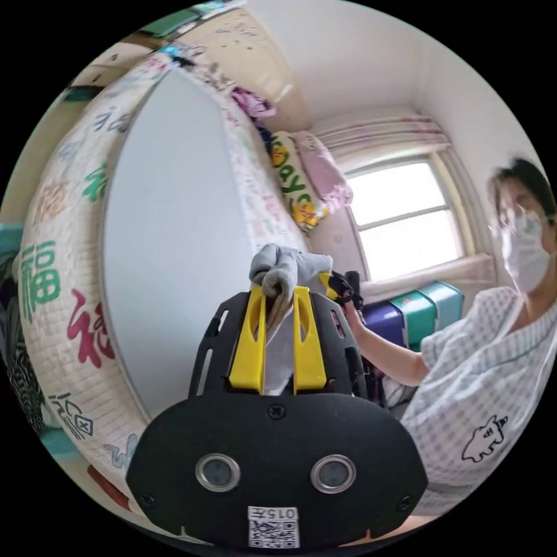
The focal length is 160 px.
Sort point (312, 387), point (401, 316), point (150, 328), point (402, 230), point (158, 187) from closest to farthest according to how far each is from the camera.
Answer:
point (312, 387) → point (150, 328) → point (158, 187) → point (401, 316) → point (402, 230)

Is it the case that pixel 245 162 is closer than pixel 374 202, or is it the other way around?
pixel 245 162

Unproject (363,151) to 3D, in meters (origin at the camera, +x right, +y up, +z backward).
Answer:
(0.960, 1.521, -1.339)

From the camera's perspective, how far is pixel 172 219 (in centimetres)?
27.5

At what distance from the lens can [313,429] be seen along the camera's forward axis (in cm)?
4.0

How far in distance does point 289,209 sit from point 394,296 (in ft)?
4.511

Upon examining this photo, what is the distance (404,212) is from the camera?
159.6cm

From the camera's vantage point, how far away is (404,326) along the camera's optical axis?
111.5cm

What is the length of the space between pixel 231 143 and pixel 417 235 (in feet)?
7.265

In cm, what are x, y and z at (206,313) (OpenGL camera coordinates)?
(-14.7, -5.7, -30.7)

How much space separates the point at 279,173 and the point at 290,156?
7.44 inches

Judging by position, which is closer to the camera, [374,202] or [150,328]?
[150,328]

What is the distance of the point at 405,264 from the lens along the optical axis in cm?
166.2

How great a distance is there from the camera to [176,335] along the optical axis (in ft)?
0.731

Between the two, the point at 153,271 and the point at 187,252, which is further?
the point at 187,252

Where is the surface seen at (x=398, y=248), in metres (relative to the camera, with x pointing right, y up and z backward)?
(1.482, 0.454, -1.678)

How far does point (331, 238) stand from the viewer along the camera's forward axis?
1.796 m

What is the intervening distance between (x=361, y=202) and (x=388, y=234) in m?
0.521

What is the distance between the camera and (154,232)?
232 millimetres

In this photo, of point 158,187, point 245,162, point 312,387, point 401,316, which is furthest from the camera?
point 401,316

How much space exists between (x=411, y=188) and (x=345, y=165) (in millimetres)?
1012

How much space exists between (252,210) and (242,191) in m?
0.093

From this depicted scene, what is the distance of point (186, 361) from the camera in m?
0.221
